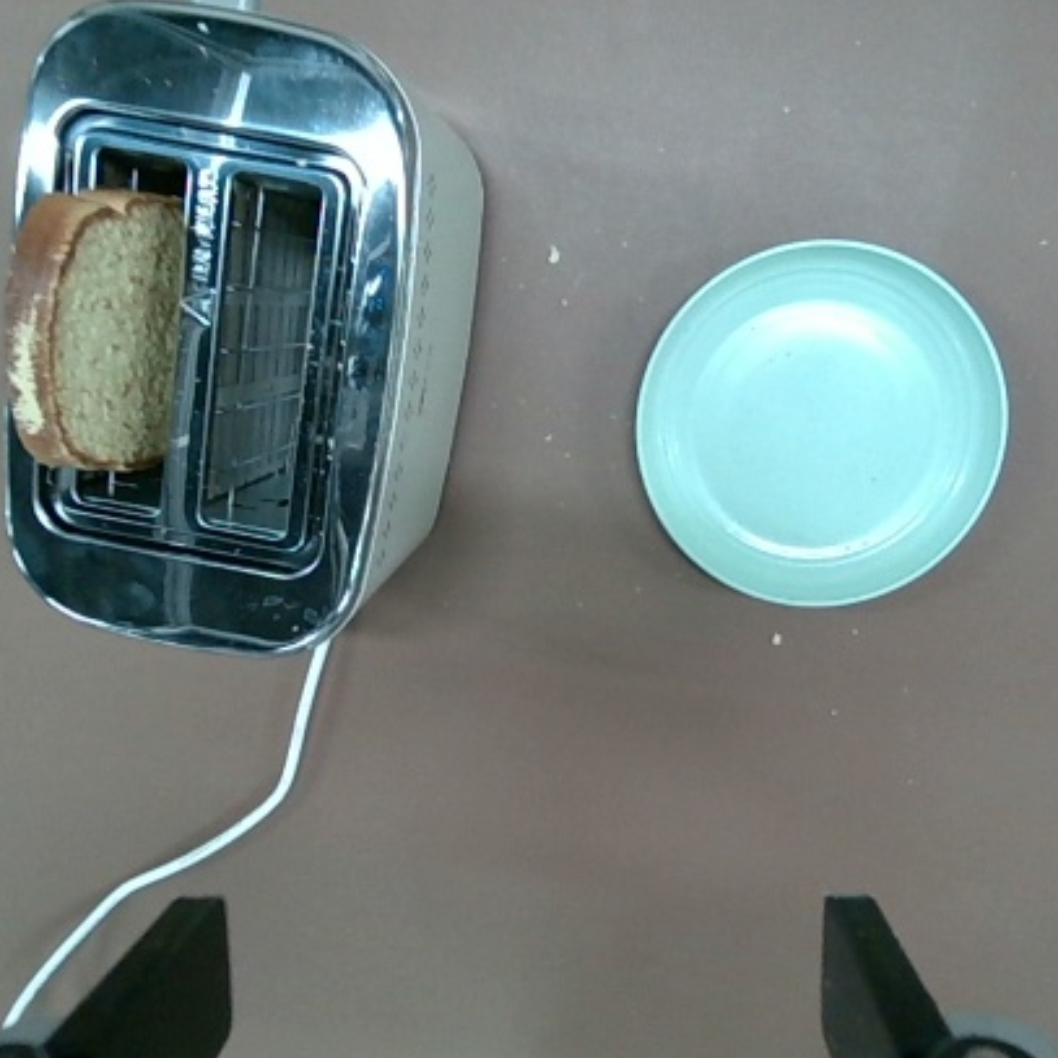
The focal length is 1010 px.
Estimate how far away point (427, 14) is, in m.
0.527
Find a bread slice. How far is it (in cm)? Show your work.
Position in the image: (97, 253)
Endpoints: (83, 466), (100, 191)
Size in the image = sqrt((100 - 83)^2 + (466 - 191)^2) = 276 px
Actual size ≈ 10.0 cm
Distance = focal length * actual size / size in the image = 1010 * 10.0 / 276 = 36.6 cm
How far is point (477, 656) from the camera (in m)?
0.605
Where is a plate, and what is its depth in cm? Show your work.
Position in the image: (825, 388)
Endpoints: (638, 422), (1007, 422)
Size in the image = 1007 - 638 = 369 px
Actual size ≈ 19.9 cm
Distance = focal length * actual size / size in the image = 1010 * 19.9 / 369 = 54.5 cm
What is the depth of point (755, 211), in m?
0.542
